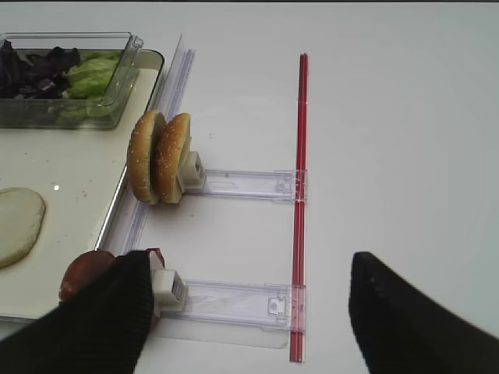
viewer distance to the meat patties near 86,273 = 29.0 cm
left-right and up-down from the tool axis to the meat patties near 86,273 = left 12.4 cm; down 10.1 cm
